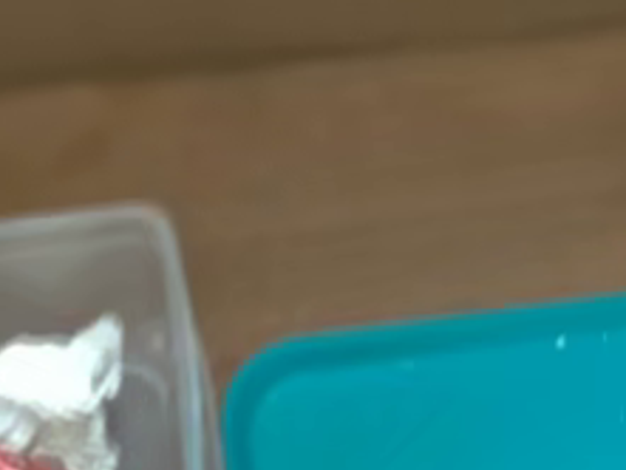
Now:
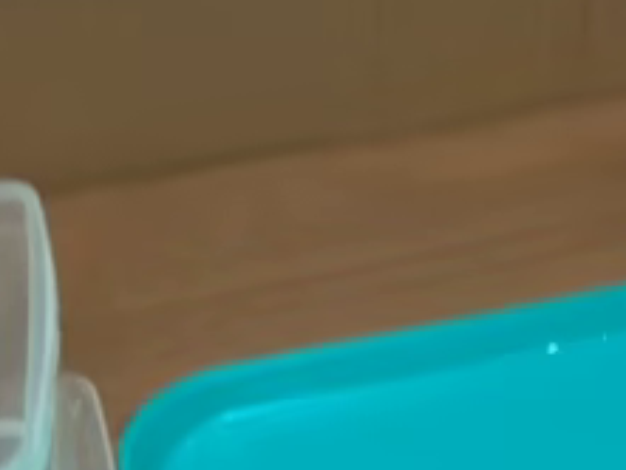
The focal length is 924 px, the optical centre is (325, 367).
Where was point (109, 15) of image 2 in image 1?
out of view
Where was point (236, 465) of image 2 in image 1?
[305, 426]
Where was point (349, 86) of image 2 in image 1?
[428, 2]
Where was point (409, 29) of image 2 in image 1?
out of view
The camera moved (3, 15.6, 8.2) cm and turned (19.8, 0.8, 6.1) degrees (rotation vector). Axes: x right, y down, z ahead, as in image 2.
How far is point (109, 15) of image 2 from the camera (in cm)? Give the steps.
Match in image 1: out of view, so can't triangulate
Depth by eye ≈ 54.6 cm
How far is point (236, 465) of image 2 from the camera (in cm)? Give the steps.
Match in image 1: (305, 426)
Lens distortion: small
Without the rotation = (305, 426) rotated by (-19.8, -0.8, -6.1) degrees = (315, 770)
Parallax in y = 770 - 465 = 305 px
Pixels from centre = 770 - 367 = 403 px
Depth = (focal length × move down - pixels from centre × move ahead) / parallax = (924 × 15.6 - 403 × 8.2) / 305 = (14414.4 - 3304.6) / 305 = 11109.8 / 305 = 36.4 cm
